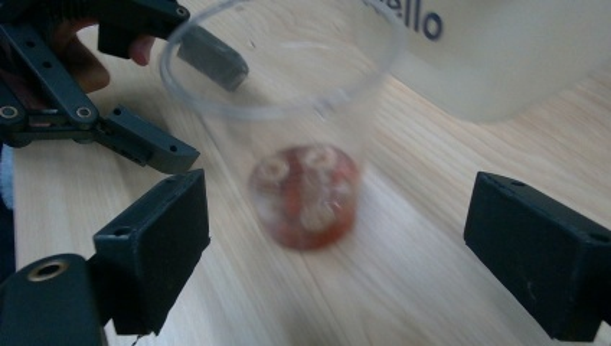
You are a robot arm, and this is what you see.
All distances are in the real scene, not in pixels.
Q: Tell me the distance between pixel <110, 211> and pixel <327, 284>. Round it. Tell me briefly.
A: Around 0.13 meters.
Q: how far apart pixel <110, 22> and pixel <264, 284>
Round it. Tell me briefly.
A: Just about 0.15 meters.
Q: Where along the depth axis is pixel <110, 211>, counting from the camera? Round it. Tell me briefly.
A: Estimated at 0.18 meters.
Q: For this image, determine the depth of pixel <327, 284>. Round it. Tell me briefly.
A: Looks like 0.14 meters.
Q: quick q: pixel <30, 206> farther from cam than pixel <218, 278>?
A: Yes.
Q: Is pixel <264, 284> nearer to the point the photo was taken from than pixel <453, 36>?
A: Yes.
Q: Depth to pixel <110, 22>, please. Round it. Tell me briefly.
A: Roughly 0.16 meters from the viewpoint.
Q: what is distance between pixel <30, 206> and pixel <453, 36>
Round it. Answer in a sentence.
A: They're about 0.26 meters apart.
